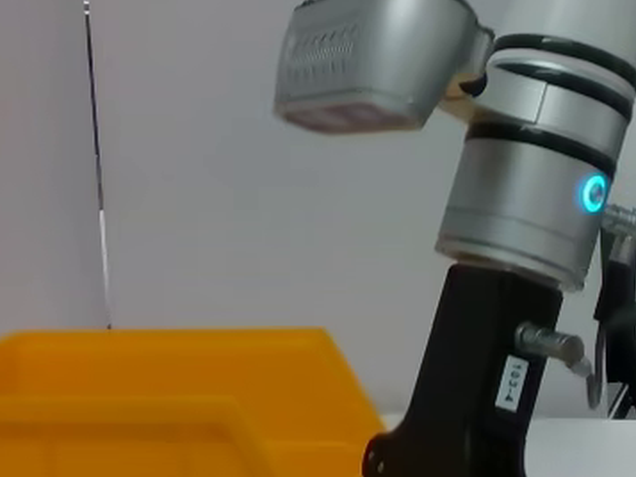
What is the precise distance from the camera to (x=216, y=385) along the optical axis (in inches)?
23.58

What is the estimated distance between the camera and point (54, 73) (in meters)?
0.856

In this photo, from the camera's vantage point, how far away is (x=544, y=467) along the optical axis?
2.292ft

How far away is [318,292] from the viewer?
34.67 inches

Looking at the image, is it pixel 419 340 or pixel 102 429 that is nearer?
pixel 102 429

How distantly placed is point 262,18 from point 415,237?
0.213m

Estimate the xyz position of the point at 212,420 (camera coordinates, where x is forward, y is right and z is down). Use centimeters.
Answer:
(46.0, -4.3, 7.6)

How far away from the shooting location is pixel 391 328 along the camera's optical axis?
868 millimetres

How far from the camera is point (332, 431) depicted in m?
0.588

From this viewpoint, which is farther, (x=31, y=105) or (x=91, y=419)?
(x=31, y=105)

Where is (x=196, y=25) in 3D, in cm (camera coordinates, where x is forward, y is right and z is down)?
(87.8, -9.8, -17.2)

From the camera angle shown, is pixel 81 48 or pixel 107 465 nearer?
pixel 107 465

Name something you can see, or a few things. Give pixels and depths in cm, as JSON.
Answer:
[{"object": "trash can", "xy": [102, 433], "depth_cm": 47.9}]

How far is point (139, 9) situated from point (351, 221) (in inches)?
9.63

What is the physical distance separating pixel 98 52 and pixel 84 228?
146 mm

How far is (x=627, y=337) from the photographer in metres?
1.688

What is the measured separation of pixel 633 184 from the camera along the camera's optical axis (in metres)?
2.545

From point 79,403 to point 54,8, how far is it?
46.7 centimetres
